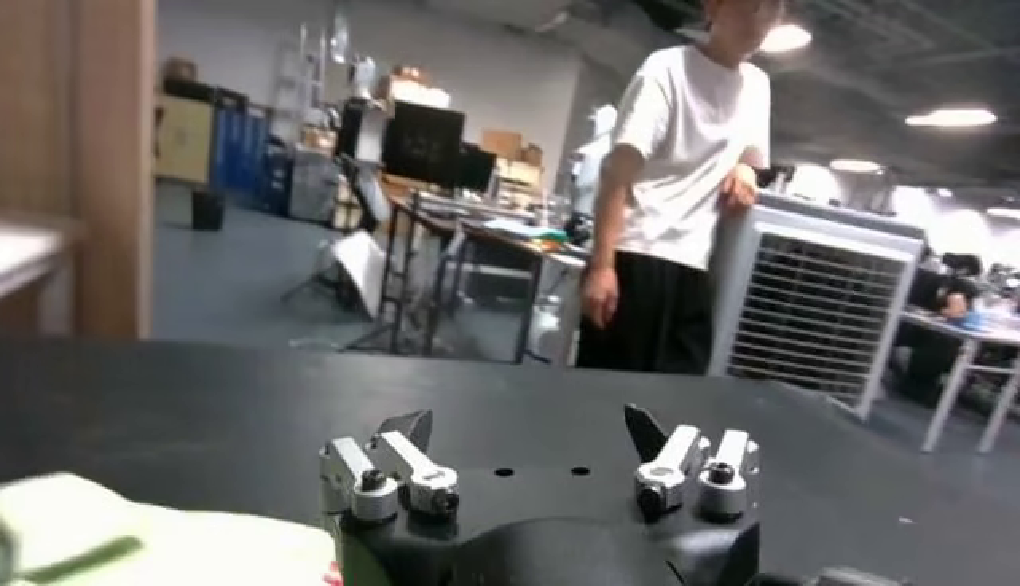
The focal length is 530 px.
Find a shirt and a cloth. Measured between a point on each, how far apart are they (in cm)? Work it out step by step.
Shirt: at (695, 107), depth: about 126.2 cm
Cloth: at (657, 336), depth: about 125.2 cm
Difference in the image plane: about 56.1 cm
Depth difference = 126.2 - 125.2 = 1.0 cm
Straight-line distance = sqrt(difference in the image plane^2 + depth difference^2) = sqrt(56.1^2 + 1.0^2) = 56.1 cm
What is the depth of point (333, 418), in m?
0.490
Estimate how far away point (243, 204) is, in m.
6.264
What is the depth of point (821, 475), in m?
0.589
